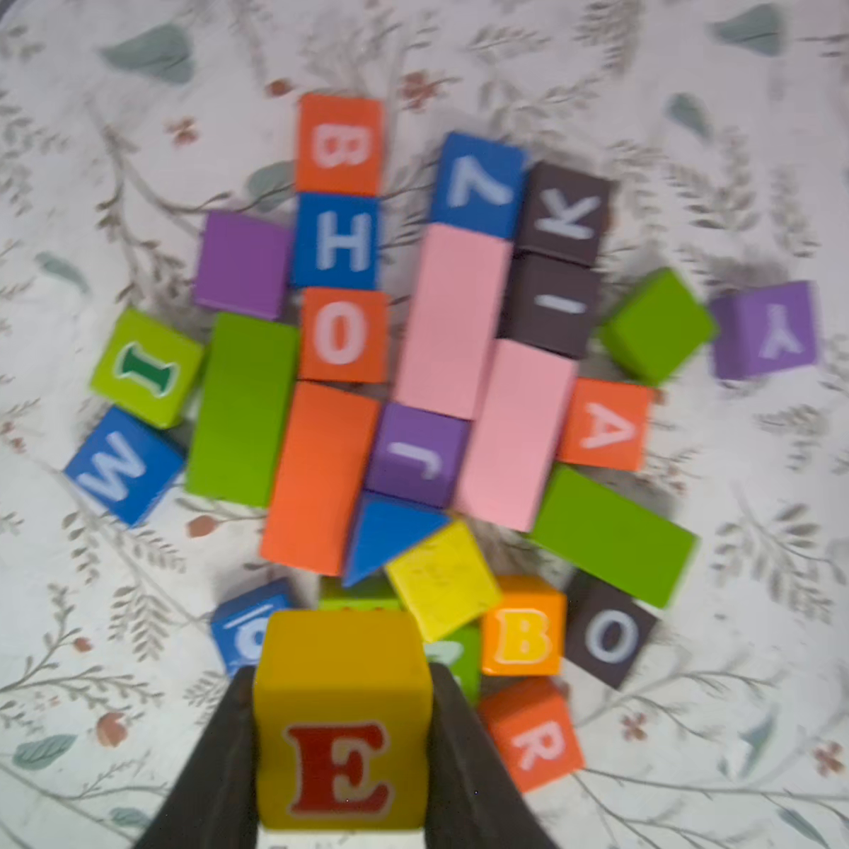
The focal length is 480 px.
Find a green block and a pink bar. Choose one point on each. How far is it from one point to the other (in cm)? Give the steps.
Green block: at (252, 361), depth ≈ 16.0 cm
Pink bar: at (464, 260), depth ≈ 16.5 cm
Difference in the image plane ≈ 8.0 cm
Depth difference = 16.5 − 16.0 = 0.5 cm
Total distance = √(difference in the image plane² + depth difference²) = √(8.0² + 0.5²) = 8.0 cm
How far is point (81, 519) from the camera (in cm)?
17.4
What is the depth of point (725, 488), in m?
0.192
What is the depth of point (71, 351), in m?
0.171
